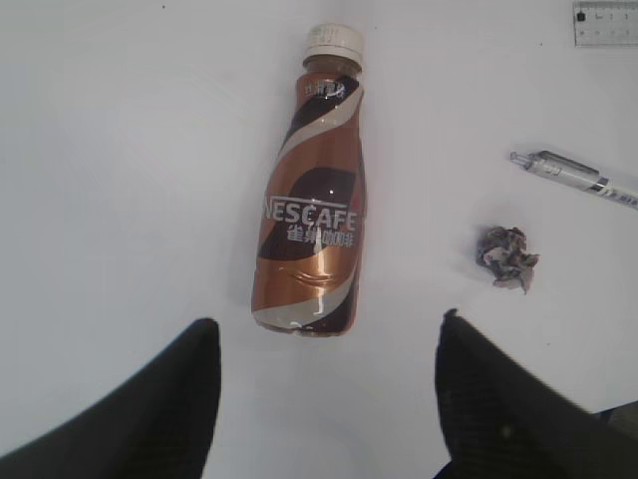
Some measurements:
Sideways and up-down adjustment to point the claw at the ruler located at (603, 24)?
[A] 180 millimeters to the right; 78 millimeters down
[B] 180 millimeters to the right; 78 millimeters up
[C] 180 millimeters to the left; 78 millimeters down
[D] 180 millimeters to the left; 78 millimeters up
[B] 180 millimeters to the right; 78 millimeters up
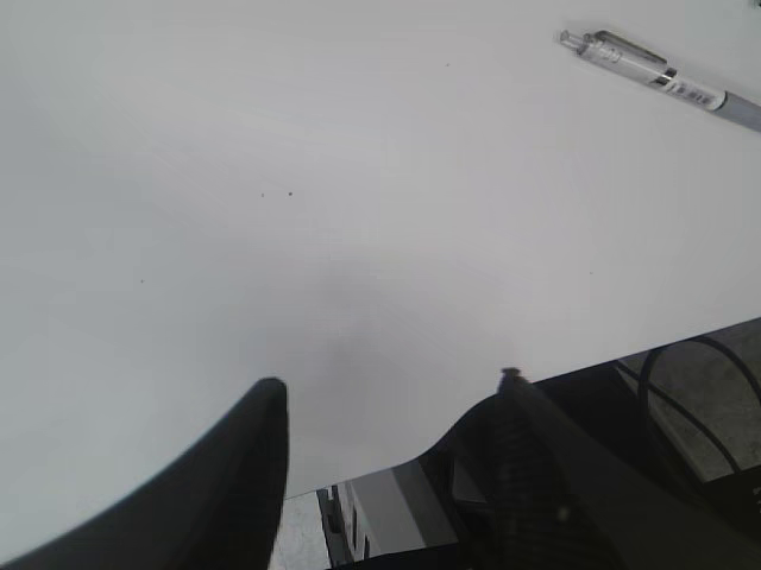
Sideways and up-down adjustment to point the claw at the grey pen located at (603, 48)?
[A] 106 millimeters to the left; 69 millimeters up
[B] 106 millimeters to the left; 69 millimeters down
[C] 106 millimeters to the right; 69 millimeters up
[D] 106 millimeters to the right; 69 millimeters down
[C] 106 millimeters to the right; 69 millimeters up
